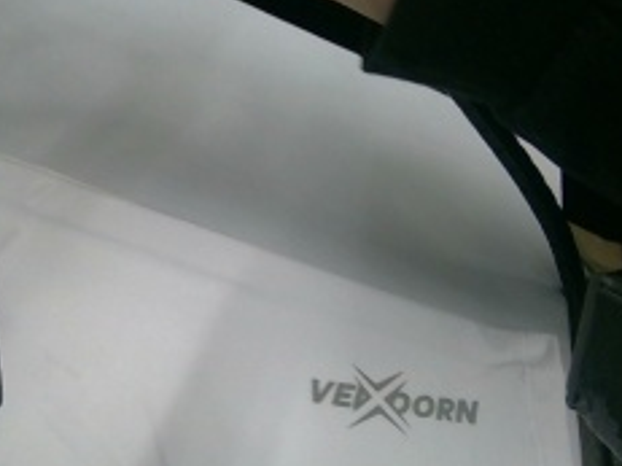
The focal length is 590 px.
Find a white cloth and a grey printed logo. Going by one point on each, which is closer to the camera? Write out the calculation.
White cloth: pixel (173, 456), depth ≈ 17.6 cm
Grey printed logo: pixel (381, 400), depth ≈ 21.2 cm
Comparison: 17.6 < 21.2
Closer: white cloth
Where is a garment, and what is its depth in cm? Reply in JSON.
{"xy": [617, 33], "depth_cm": 18.6}
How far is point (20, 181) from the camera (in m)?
0.23
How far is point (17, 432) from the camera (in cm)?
16.7
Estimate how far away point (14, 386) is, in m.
0.17
